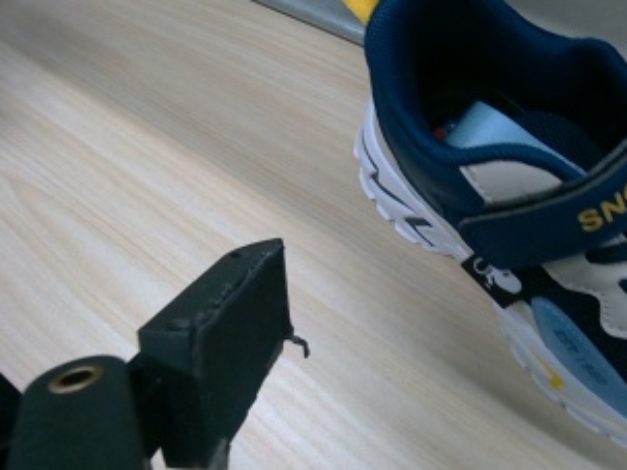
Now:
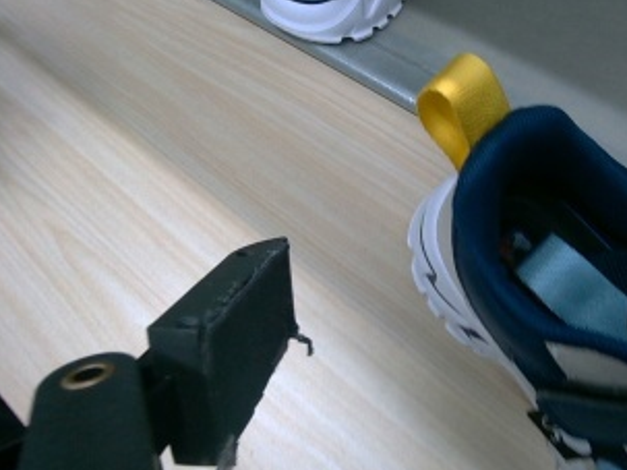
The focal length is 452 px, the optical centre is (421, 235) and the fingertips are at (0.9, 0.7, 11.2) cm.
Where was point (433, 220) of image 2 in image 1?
[370, 121]
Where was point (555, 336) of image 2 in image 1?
[468, 158]
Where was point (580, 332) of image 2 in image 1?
[488, 147]
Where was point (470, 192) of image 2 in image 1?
[379, 41]
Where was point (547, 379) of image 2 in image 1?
[469, 211]
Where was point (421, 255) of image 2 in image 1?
[365, 159]
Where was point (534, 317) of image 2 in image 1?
[449, 149]
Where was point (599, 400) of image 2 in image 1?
[510, 210]
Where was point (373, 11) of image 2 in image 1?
out of view
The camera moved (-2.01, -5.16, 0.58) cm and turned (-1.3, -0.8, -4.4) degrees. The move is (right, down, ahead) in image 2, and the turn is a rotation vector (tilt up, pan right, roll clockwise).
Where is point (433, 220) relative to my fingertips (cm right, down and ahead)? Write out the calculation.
Same point in image 1: (370, 121)
Lens distortion: small
With the camera's turn undone = (370, 121) rotated by (1.3, 0.8, 4.4) degrees = (385, 107)
Disparity in y = 107 − 220 = -113 px
Pixels from centre = 107 − 235 = -128 px
Depth = (focal length × move down − pixels from centre × move ahead) / disparity = (452 × (-5.16) − (-128) × 0.58) / (-113) = (-2332.32 − (-74.24)) / (-113) = -2258.08 / (-113) = 20.0 cm
Right of the camera = (x − centre x) × depth / focal length = (433 − 421) × 20.0 / 452 = 0.5 cm
Down from the camera = (y − centre y) × depth / focal length = (220 − 235) × 20.0 / 452 = -0.7 cm
From the fingertips = (right, down, depth) − fingertips = (0.5, -0.7, 20.0) − (0.9, 0.7, 11.2) = (-0.4, -1.4, 8.8) cm
Between the fingers? no
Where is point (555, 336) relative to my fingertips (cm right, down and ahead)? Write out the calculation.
Same point in image 1: (468, 158)
Lens distortion: small
With the camera's turn undone = (468, 158) rotated by (1.3, 0.8, 4.4) degrees = (481, 151)
Disparity in y = 151 − 336 = -185 px
Pixels from centre = 151 − 235 = -84 px
Depth = (focal length × move down − pixels from centre × move ahead) / disparity = (452 × (-5.16) − (-84) × 0.58) / (-185) = (-2332.32 − (-48.72)) / (-185) = -2283.6 / (-185) = 12.3 cm
Right of the camera = (x − centre x) × depth / focal length = (555 − 421) × 12.3 / 452 = 3.6 cm
Down from the camera = (y − centre y) × depth / focal length = (336 − 235) × 12.3 / 452 = 2.7 cm
From the fingertips = (right, down, depth) − fingertips = (3.6, 2.7, 12.3) − (0.9, 0.7, 11.2) = (2.7, 2.0, 1.1) cm
Between the fingers? no
